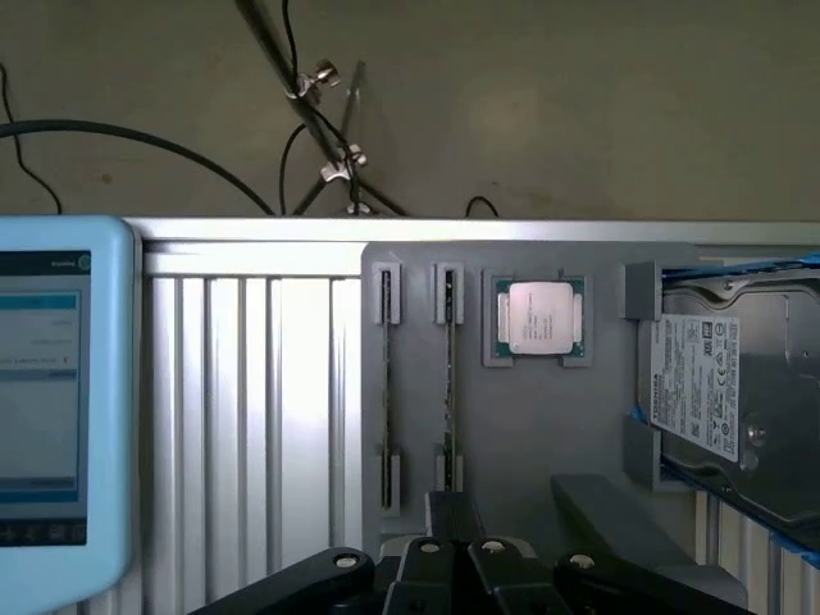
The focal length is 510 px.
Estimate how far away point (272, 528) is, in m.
0.319
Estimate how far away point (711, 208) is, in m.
1.178
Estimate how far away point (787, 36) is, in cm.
119.2
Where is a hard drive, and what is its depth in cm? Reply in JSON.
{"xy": [759, 464], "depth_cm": 19.9}
